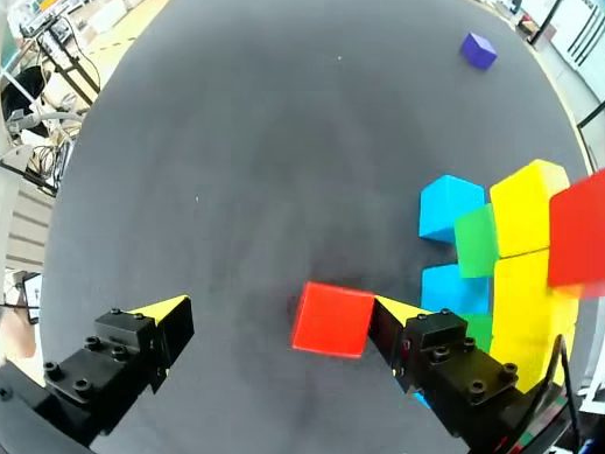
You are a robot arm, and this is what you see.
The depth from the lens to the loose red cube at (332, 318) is 9.8 cm.
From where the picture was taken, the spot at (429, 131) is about 15.5 cm away.
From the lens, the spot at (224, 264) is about 12.9 cm away.
